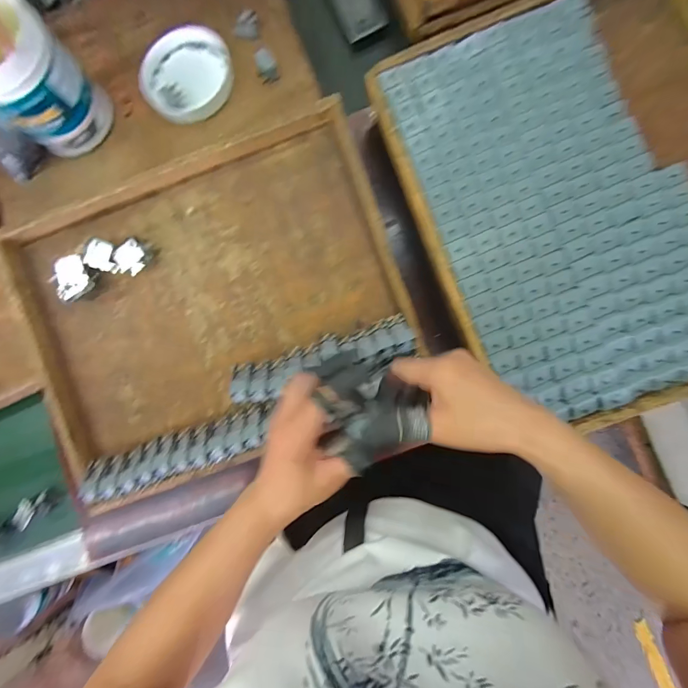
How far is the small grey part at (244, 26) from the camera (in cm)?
48.1
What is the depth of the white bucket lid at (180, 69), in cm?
48.2
